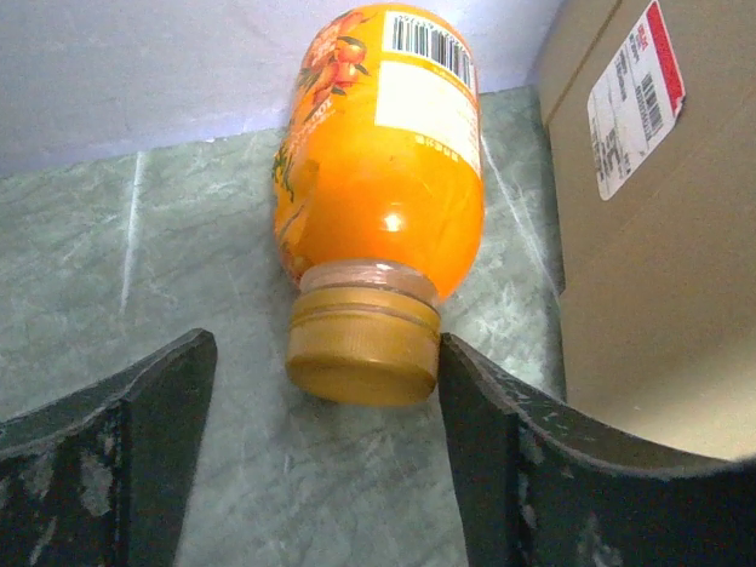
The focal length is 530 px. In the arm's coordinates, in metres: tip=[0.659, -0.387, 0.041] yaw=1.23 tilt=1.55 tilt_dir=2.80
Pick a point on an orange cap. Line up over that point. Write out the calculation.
Orange cap: pixel (364, 350)
Going straight down, the gripper lands at: (325, 340)
Offset right in the image ≈ 0.006 m
Offset up in the image ≈ -0.015 m
Image right, in the arm's axes = (cos(yaw), sin(yaw)) = (cos(1.23), sin(1.23)) = (0.334, 0.942)
Image up, in the arm's axes = (-sin(yaw), cos(yaw)) = (-0.942, 0.334)
Move = offset right × image right + offset up × image up = 0.006 × (0.334, 0.942) + (-0.015) × (-0.942, 0.334) = (0.016, 0.001) m
Goal = tip + move = (0.659, -0.387) + (0.016, 0.001) = (0.675, -0.386) m
Distance to move = √(0.016² + 0.001²) = 0.016 m
Lined up to begin with (within 0.02 m)? 0.016 < 0.02, so yes
